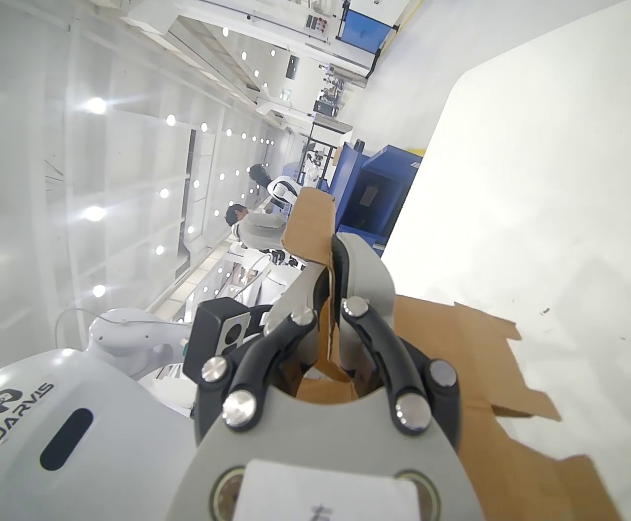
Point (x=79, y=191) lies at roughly 10 ft from the camera.
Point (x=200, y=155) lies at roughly 18 ft from the camera.
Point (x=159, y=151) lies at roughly 14 ft from the camera.
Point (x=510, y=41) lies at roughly 5 ft from the camera.
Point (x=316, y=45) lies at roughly 15 ft from the camera.
